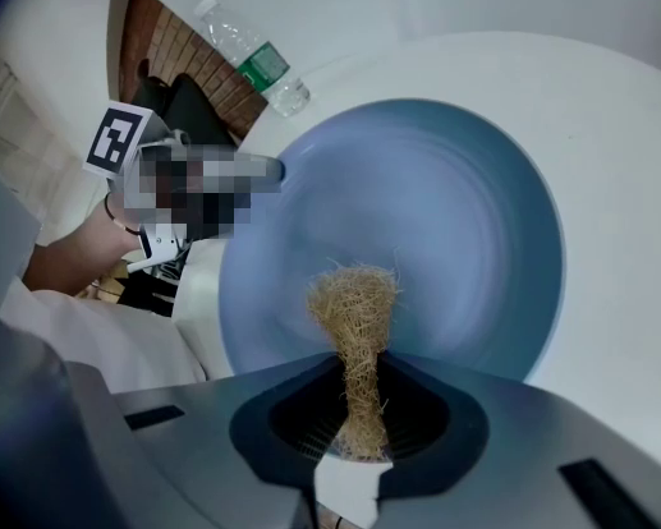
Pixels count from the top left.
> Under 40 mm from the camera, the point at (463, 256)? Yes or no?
no
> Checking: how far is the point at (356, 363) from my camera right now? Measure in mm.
Estimated at 100 mm.
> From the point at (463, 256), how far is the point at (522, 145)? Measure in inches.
They're about 4.2 in apart.
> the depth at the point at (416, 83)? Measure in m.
Its depth is about 0.159 m.
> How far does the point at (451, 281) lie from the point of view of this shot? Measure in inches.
Its depth is about 3.8 in.
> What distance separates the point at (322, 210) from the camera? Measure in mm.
I'd estimate 172 mm.
